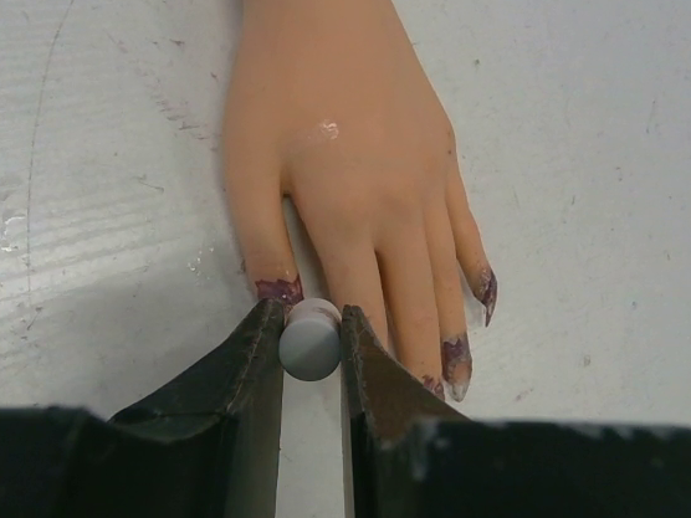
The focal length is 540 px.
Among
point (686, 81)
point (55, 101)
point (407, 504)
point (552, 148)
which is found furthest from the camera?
point (686, 81)

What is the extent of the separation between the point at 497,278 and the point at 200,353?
133mm

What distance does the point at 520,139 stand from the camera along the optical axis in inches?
9.99

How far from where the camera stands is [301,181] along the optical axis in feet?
0.579

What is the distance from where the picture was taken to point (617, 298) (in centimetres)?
27.2

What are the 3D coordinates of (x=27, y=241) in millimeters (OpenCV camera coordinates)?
(-101, -6, 167)

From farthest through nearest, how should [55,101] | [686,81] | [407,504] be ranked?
[686,81]
[55,101]
[407,504]

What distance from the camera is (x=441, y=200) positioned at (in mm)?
198

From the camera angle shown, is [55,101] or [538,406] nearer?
[55,101]

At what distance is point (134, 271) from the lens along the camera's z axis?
0.180m

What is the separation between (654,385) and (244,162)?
238 mm

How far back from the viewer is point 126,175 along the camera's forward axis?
18.1cm

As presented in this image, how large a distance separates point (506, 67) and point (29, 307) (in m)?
0.223

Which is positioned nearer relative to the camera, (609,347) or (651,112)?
(609,347)

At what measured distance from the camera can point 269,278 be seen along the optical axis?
184 mm

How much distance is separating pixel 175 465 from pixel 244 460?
0.095 ft

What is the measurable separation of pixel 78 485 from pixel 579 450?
0.032 m

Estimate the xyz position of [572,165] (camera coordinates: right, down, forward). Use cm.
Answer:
(11.1, -4.6, 26.6)

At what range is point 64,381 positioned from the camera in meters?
0.169

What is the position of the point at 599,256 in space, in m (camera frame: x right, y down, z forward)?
(0.126, -0.001, 0.269)

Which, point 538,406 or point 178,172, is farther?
point 538,406

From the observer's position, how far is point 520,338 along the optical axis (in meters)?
0.244

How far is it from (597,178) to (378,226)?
149 mm
